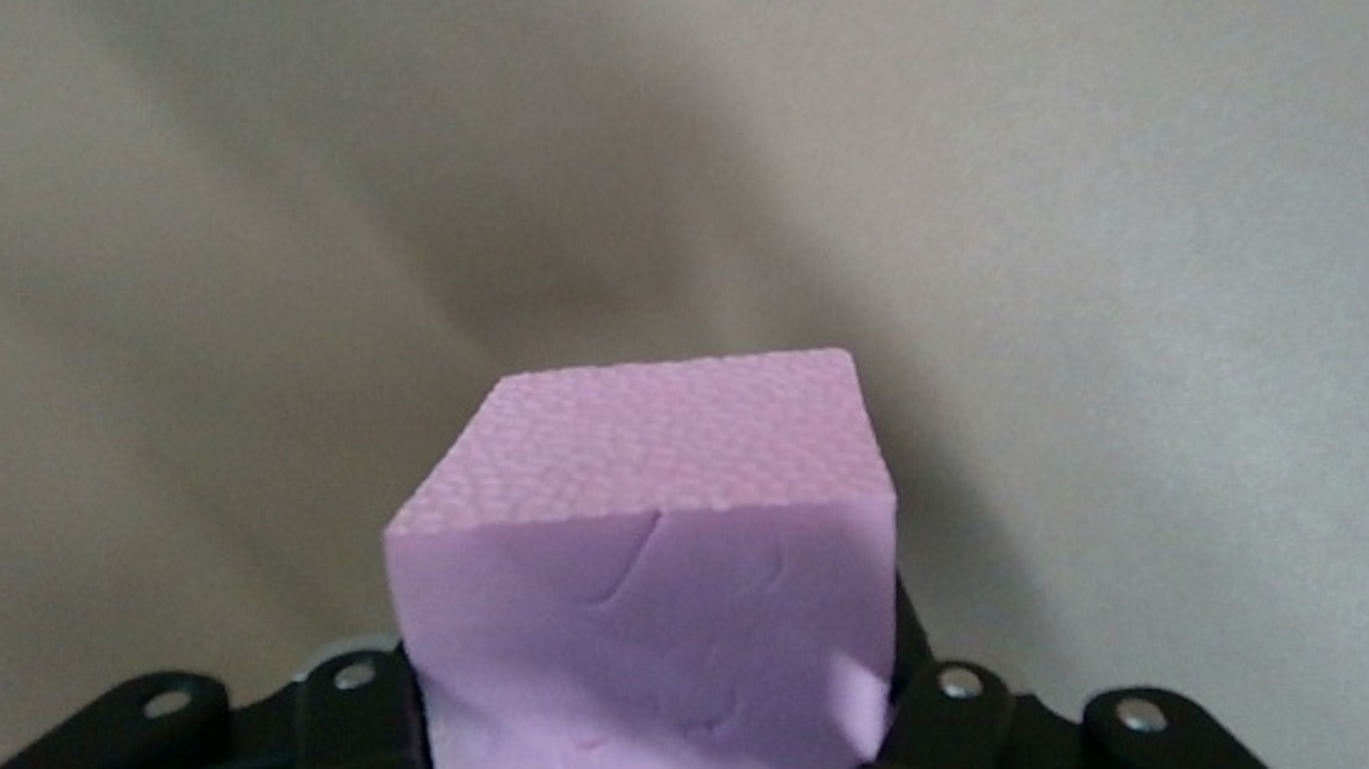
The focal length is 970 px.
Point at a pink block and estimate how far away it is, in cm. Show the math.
Pixel: (644, 567)
Edges: (394, 597), (892, 597)
Apparent size = 892 - 394 = 498 px
Real size ≈ 5.8 cm
Depth = focal length × real size / apparent size = 970 × 5.8 / 498 = 11.3 cm
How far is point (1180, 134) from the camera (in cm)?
25.1
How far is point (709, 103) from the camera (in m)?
0.26
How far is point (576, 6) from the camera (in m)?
0.25
